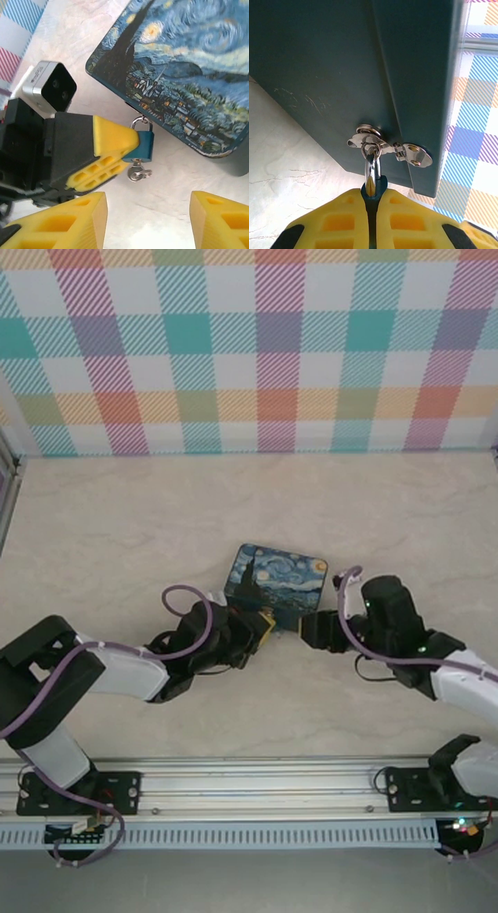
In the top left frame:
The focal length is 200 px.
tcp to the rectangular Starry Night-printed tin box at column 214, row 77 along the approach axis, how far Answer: 0.057 m.
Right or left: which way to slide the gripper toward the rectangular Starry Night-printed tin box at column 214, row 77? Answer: Right.
